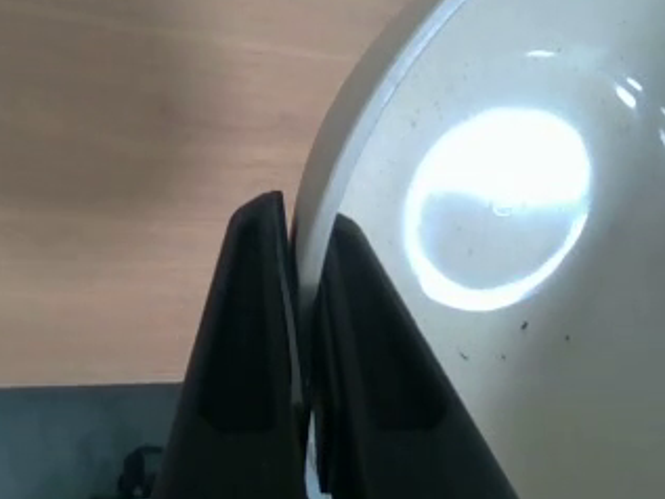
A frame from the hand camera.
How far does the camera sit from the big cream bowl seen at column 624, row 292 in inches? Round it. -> Approx. 7 inches
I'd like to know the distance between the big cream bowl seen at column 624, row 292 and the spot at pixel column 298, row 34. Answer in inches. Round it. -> Approx. 8 inches
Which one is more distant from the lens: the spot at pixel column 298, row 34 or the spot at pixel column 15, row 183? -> The spot at pixel column 298, row 34
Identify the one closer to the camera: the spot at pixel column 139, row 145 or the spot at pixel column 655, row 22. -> The spot at pixel column 655, row 22
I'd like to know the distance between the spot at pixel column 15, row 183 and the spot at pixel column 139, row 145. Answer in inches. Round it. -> Approx. 2 inches
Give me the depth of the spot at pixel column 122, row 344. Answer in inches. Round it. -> Approx. 10 inches
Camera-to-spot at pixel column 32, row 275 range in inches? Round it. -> Approx. 10 inches
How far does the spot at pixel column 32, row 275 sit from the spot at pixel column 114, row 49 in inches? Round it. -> Approx. 4 inches
